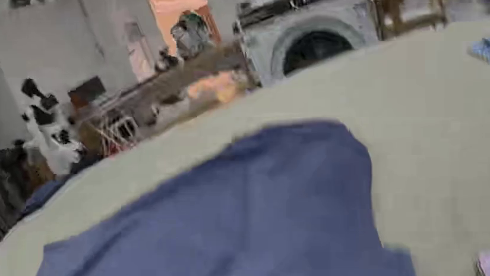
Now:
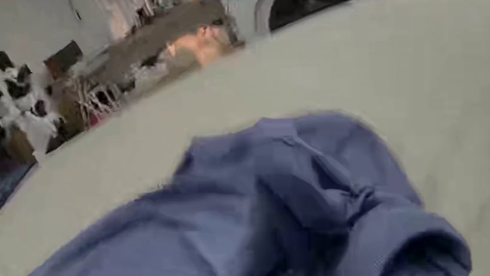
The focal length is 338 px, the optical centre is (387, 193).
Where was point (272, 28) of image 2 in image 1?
[285, 72]
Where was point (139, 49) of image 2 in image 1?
[161, 87]
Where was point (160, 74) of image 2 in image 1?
[180, 111]
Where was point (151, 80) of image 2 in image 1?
[171, 117]
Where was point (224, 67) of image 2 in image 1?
[240, 104]
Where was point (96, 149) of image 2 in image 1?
[137, 163]
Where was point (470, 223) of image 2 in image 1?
[396, 173]
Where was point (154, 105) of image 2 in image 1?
[188, 131]
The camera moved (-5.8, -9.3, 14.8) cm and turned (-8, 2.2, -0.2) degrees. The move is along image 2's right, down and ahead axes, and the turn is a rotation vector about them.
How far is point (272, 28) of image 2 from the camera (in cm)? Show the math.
Match in image 1: (285, 72)
Lens distortion: too large to triangulate
Depth ≈ 125.5 cm
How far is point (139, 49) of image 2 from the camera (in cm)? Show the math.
Match in image 1: (161, 87)
Lens distortion: too large to triangulate
Depth ≈ 119.2 cm
